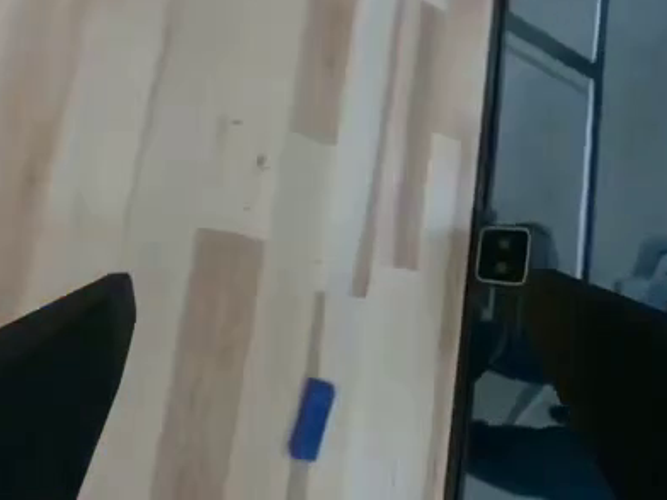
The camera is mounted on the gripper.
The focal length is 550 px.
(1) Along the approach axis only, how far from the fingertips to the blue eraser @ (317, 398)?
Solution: 196 mm
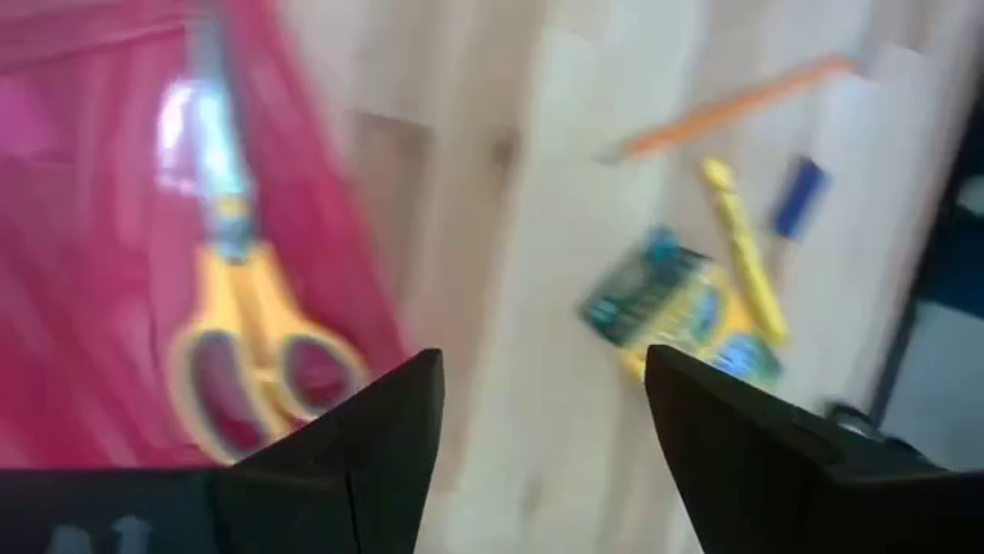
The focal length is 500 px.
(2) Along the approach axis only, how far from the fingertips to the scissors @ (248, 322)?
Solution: 97 mm
